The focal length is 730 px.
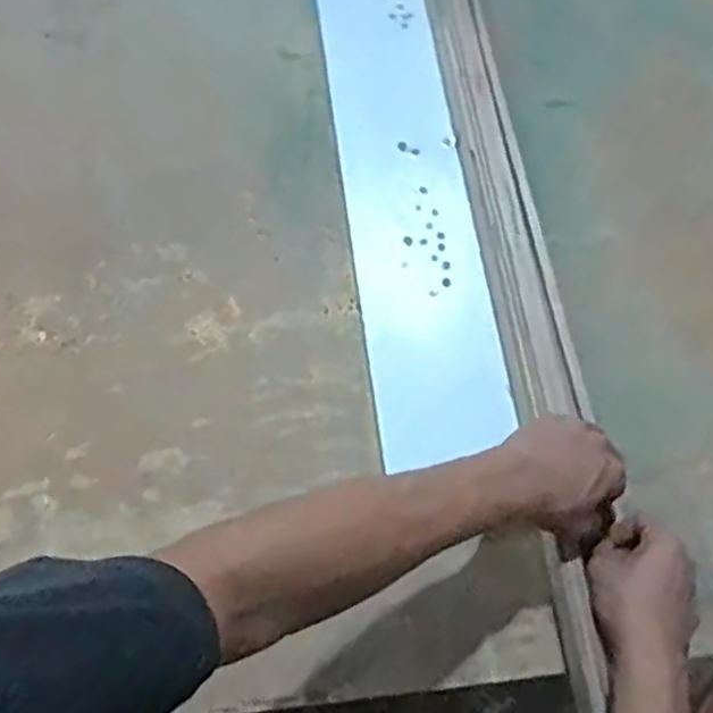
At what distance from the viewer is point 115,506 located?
669mm

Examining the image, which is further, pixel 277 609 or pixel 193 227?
pixel 193 227

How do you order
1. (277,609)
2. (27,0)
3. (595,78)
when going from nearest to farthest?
(277,609)
(595,78)
(27,0)

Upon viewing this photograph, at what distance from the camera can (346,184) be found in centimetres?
74.7

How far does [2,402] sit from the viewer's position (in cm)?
70.7

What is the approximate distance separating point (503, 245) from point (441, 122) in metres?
0.16

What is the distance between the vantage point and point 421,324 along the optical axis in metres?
0.69

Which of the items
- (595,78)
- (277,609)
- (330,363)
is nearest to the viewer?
(277,609)

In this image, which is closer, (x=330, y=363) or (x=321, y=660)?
(x=321, y=660)

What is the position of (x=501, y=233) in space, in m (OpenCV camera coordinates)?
(0.144, -0.123, 0.717)

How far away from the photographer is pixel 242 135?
0.78 m

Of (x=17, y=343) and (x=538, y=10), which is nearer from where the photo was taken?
(x=17, y=343)

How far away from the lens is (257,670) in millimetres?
623

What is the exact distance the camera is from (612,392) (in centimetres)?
68.3

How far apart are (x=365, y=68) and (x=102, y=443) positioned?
479 mm

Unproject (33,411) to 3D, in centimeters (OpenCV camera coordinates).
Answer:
(-31.1, 5.2, 70.4)

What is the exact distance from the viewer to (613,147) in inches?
29.19

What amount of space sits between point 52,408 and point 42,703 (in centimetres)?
46.4

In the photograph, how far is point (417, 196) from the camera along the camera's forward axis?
2.409 ft

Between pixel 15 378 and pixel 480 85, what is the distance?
1.845 feet

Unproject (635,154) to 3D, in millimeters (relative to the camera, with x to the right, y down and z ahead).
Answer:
(285, -207, 732)

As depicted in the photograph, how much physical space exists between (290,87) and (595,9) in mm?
356

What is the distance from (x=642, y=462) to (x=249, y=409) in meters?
0.36
